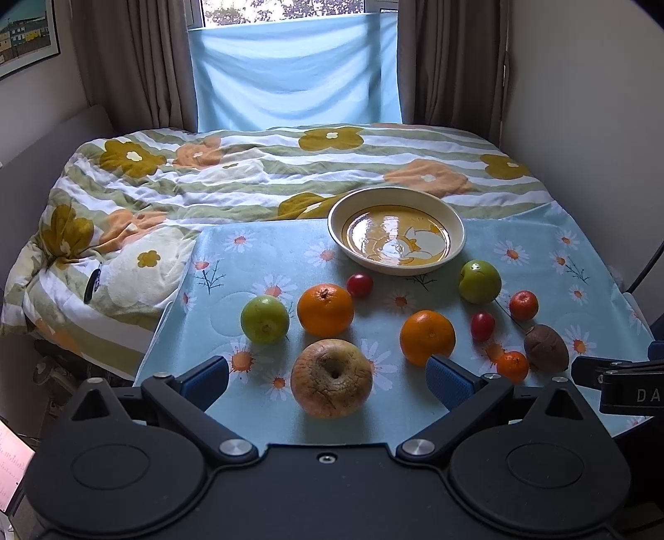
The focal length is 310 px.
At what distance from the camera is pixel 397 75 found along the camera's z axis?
1.294 m

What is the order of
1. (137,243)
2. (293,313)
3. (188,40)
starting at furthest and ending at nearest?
(188,40) → (137,243) → (293,313)

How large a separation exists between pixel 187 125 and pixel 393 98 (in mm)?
1164

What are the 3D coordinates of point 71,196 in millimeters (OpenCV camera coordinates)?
(-941, -338, 809)

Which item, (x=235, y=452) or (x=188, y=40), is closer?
(x=235, y=452)

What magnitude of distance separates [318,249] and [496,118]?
57.13 inches

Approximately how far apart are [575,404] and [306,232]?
440 mm

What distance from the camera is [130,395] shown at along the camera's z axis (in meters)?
0.082

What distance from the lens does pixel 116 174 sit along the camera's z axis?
3.148 feet

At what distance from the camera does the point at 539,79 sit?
85.4 cm

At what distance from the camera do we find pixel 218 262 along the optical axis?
1.445 feet

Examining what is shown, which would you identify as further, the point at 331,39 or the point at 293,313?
the point at 331,39

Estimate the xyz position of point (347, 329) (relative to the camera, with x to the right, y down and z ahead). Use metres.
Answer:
(0.024, 0.047, 0.349)

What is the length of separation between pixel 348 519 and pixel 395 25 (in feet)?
5.885

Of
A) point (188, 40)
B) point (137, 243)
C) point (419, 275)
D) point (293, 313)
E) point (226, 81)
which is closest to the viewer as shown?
point (293, 313)

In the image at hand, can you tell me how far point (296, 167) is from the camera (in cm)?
102.5

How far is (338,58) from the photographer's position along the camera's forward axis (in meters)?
1.290

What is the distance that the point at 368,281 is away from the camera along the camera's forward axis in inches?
14.57

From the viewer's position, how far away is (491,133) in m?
1.310

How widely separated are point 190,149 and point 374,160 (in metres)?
0.829

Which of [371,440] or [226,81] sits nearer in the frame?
[371,440]

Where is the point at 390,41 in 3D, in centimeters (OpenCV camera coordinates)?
(33.1, -128.4, 120.8)

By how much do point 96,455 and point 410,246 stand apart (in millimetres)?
430
